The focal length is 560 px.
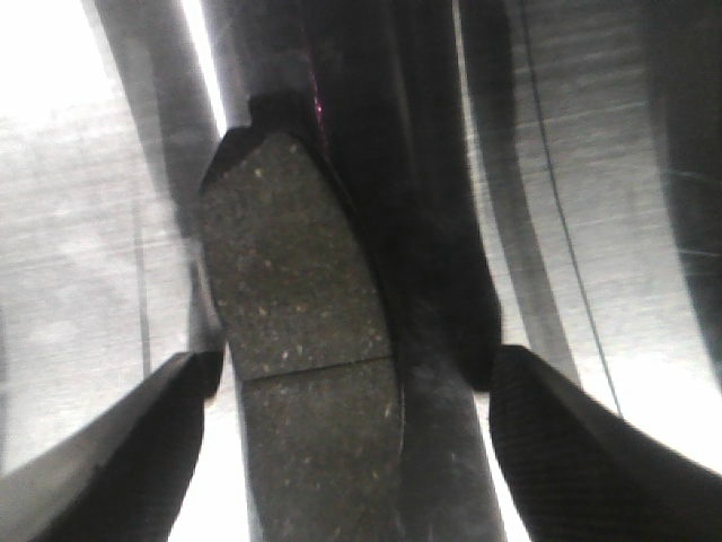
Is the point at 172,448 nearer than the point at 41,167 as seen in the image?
Yes

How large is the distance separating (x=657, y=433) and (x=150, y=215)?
136mm

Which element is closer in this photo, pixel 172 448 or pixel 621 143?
pixel 172 448

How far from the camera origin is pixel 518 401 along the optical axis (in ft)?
0.336

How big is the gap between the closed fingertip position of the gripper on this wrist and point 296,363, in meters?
0.013

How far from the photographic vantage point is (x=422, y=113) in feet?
0.406

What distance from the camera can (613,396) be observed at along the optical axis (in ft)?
0.458

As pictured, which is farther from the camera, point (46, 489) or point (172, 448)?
point (172, 448)

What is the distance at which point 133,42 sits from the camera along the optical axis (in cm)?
12.1

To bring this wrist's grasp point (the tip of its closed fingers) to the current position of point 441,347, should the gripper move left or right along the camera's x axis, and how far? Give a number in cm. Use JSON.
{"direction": "right", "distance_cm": 2.3}

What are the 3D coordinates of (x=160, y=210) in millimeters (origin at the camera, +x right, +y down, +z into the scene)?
(-43, -9, 129)

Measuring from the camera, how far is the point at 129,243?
0.131m

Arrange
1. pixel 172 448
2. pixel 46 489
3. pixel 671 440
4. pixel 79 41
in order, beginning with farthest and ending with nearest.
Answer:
pixel 671 440 → pixel 79 41 → pixel 172 448 → pixel 46 489

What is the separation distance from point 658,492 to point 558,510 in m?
0.022

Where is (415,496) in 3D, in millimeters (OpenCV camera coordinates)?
(18, 64, 144)

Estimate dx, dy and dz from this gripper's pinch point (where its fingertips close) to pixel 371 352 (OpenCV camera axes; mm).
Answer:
(5, -7, 3)

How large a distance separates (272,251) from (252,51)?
0.143 feet

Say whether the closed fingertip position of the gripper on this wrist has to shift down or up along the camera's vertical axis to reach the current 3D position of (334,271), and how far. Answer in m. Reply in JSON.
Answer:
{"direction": "up", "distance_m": 0.025}

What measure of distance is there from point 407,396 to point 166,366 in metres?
0.060

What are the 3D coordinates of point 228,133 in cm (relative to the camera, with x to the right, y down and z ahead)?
(-2.6, -2.5, 12.4)

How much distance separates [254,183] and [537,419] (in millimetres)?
71

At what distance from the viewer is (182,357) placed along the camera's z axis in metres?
0.111

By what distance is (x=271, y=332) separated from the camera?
12.2cm

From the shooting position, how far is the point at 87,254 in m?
0.131

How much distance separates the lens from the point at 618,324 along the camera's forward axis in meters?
0.136

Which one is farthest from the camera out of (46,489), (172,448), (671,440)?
(671,440)

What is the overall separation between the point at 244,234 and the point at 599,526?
0.081 m
